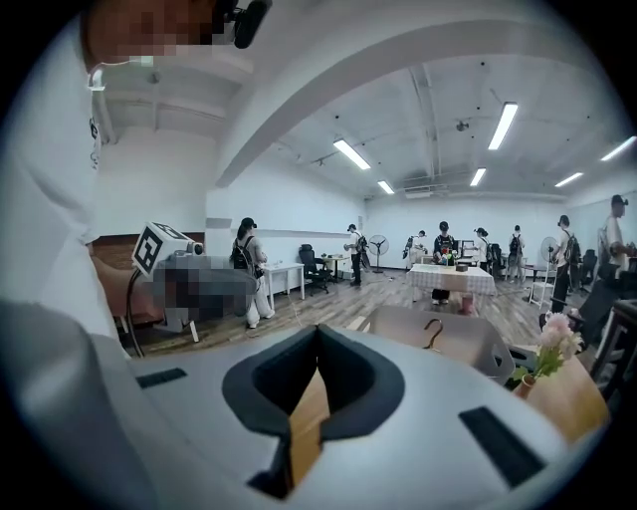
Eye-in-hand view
Prompt: I need to know: is pixel [357, 122] nearer the camera than pixel [255, 141] is? (yes/no)
Response: no

Prompt: I need to know: is pixel [336, 291] nearer the camera than pixel [209, 240] is? (yes/no)
Response: no

Prompt: I need to know: is pixel [272, 255] nearer the camera than pixel [378, 198] is? (yes/no)
Response: yes

Prompt: How much is the distance from pixel [209, 240] to pixel [415, 130]?
Response: approx. 438 cm

Prompt: How far do you reckon pixel [272, 255] is from pixel [336, 291]?
Response: approx. 175 cm

Prompt: What distance separates pixel [415, 130] from the camera?
Response: approx. 223 cm

